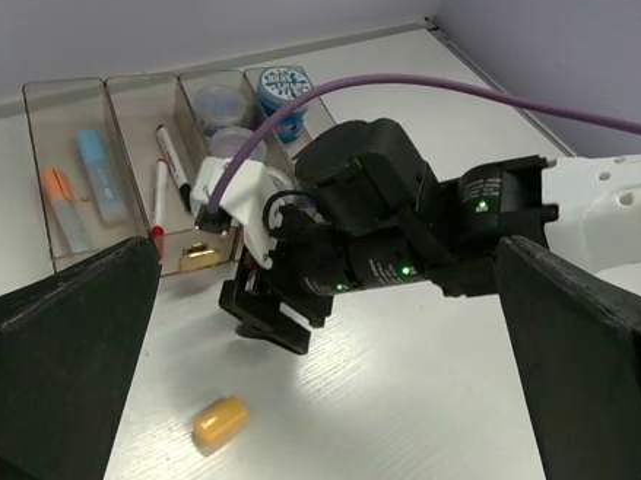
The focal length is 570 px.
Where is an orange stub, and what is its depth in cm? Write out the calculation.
Location: (224, 417)
Endpoints: (198, 443), (240, 401)
Size in the image = √((240 - 198)² + (443 - 401)²) = 59 px
Physical size ≈ 4.4 cm
Distance = focal length × physical size / size in the image = 570 × 4.4 / 59 = 42.5 cm
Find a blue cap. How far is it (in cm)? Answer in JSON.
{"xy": [91, 146], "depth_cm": 59.6}
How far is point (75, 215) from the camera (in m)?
0.547
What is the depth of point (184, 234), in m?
0.506
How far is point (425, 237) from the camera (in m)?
0.351
